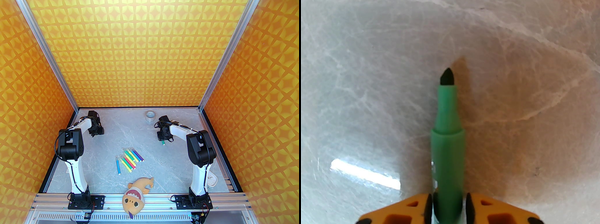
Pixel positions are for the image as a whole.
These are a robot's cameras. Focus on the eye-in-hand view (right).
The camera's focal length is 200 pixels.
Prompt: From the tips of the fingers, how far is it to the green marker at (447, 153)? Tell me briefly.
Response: About 28 mm straight-line.

